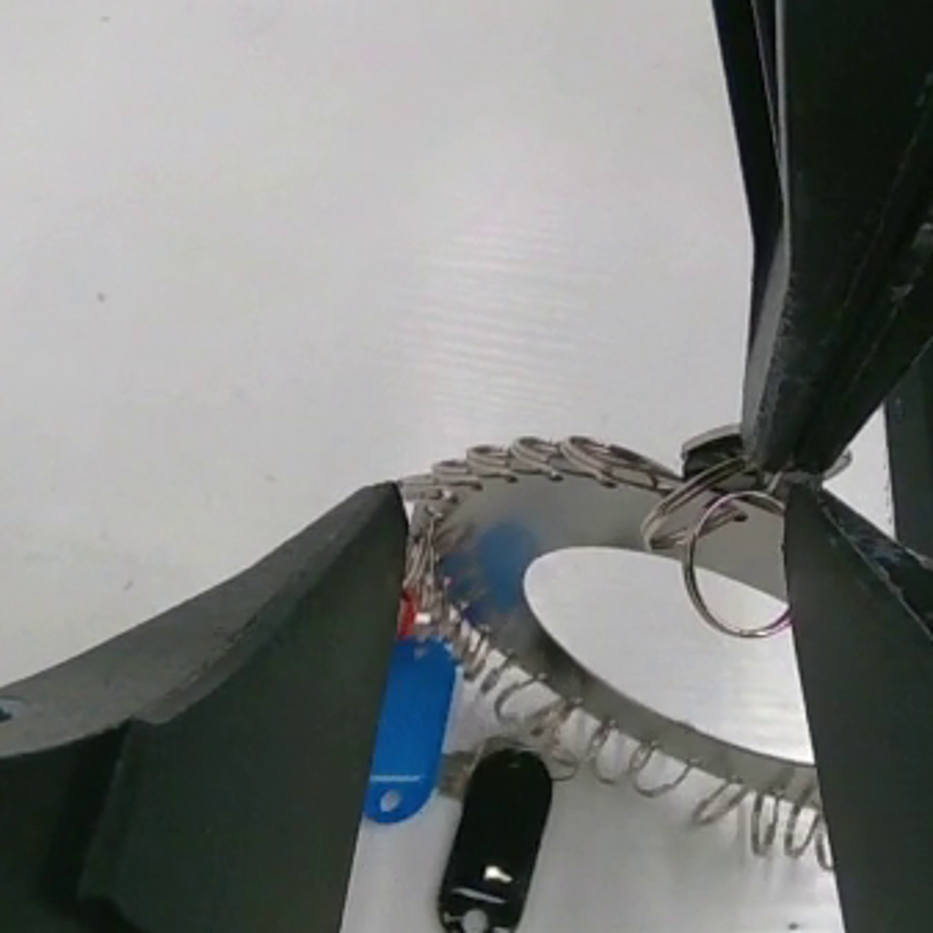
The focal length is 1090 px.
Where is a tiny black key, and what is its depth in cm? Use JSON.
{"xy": [489, 873], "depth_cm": 27.0}
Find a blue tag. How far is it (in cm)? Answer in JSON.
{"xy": [420, 672], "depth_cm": 28.5}
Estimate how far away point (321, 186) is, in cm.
37.8
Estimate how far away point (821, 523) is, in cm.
13.1
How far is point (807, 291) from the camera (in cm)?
12.1
